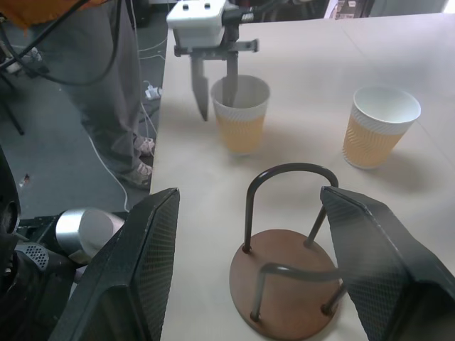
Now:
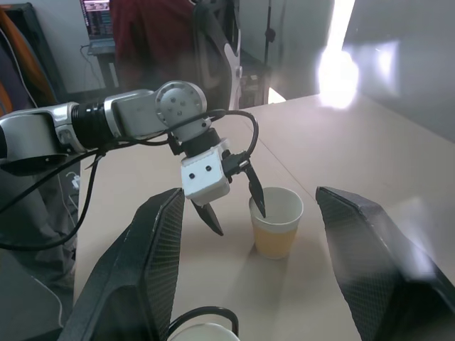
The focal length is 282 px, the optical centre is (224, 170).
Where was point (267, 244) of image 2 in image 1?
[365, 147]
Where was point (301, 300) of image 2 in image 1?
[392, 209]
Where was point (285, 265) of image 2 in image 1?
[377, 174]
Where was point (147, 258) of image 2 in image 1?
on the gripper
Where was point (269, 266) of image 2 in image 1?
[359, 171]
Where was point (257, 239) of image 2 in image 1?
[354, 140]
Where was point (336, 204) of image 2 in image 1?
on the gripper
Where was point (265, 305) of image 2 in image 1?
hidden
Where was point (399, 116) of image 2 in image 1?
out of view
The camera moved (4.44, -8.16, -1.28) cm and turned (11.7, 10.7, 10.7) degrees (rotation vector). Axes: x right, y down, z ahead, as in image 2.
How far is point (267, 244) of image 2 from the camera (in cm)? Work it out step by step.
In image 1: (365, 147)
Lens distortion: small
With the camera's turn undone = (365, 147) rotated by (-11.7, -10.7, -10.7) degrees = (303, 185)
Parallax in y = 185 - 244 = -59 px
Pixels from centre = 185 - 170 = 15 px
Depth = (focal length × move down - pixels from centre × move ahead) / parallax = (282 × (-8.16) - 15 × (-1.28)) / (-59) = (-2301.12 - (-19.2)) / (-59) = -2281.92 / (-59) = 38.7 cm
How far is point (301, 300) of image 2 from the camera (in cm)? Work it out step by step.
In image 1: (392, 209)
Lens distortion: small
With the camera's turn undone = (392, 209) rotated by (-11.7, -10.7, -10.7) degrees = (341, 237)
Parallax in y = 237 - 300 = -63 px
Pixels from centre = 237 - 170 = 67 px
Depth = (focal length × move down - pixels from centre × move ahead) / parallax = (282 × (-8.16) - 67 × (-1.28)) / (-63) = (-2301.12 - (-85.76)) / (-63) = -2215.36 / (-63) = 35.2 cm
